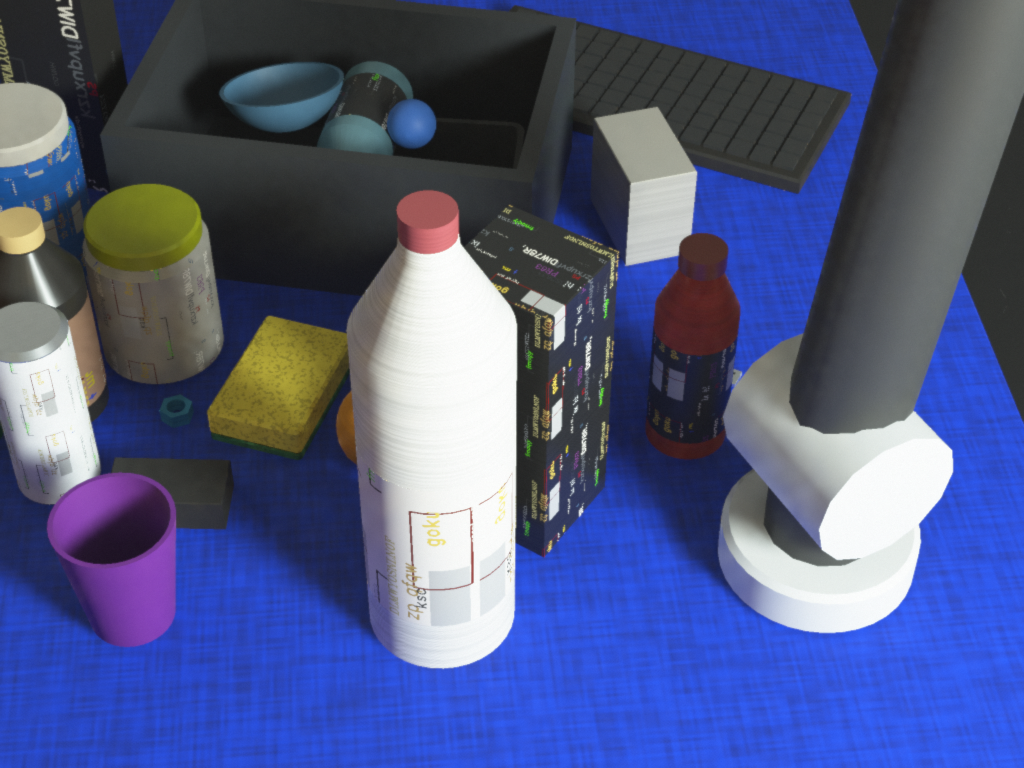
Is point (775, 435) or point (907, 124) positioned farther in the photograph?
point (775, 435)

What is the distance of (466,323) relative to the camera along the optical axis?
905mm

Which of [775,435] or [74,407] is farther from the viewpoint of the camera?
[74,407]

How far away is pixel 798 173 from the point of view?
4.553 feet

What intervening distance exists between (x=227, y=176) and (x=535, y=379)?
335 millimetres

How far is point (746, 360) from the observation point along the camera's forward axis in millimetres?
1260

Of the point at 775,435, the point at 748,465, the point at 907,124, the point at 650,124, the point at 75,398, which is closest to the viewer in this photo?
the point at 907,124

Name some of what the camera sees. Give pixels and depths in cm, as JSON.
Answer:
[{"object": "nut", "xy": [178, 416], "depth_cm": 120.5}, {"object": "ball", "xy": [411, 123], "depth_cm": 128.2}]

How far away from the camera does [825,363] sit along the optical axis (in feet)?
3.246

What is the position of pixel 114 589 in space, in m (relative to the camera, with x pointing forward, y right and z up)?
(1.031, -0.226, -0.117)

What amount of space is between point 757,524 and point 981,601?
14.5 cm

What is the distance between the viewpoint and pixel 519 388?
41.05 inches

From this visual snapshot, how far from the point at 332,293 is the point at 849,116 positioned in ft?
1.497

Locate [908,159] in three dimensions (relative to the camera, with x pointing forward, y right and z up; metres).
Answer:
(0.892, 0.195, 0.110)

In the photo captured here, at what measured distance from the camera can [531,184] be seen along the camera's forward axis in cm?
120.9

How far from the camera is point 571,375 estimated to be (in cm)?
104.9

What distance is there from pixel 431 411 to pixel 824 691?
12.26 inches

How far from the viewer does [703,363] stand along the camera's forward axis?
1.132 metres
